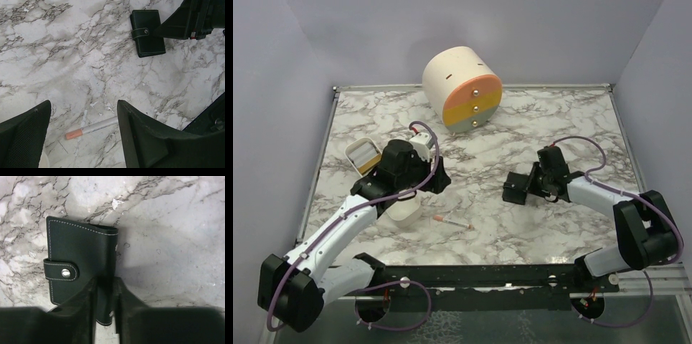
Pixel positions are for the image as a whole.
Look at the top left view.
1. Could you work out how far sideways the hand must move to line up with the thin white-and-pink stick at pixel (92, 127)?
Looks like 0.9 cm to the right.
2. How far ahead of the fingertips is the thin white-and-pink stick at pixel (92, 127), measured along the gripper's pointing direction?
The thin white-and-pink stick at pixel (92, 127): 4.7 cm.
